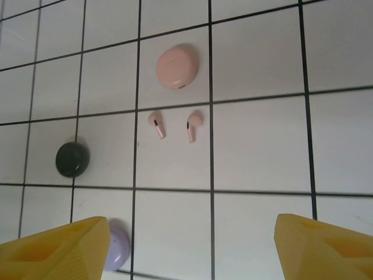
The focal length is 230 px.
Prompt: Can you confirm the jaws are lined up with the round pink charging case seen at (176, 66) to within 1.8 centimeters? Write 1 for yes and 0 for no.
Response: 0

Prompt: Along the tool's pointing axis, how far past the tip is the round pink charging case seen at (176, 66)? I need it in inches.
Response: 8.3 inches.

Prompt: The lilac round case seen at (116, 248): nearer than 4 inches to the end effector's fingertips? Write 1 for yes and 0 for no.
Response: 0

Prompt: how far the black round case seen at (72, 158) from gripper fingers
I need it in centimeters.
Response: 26.2 centimeters.

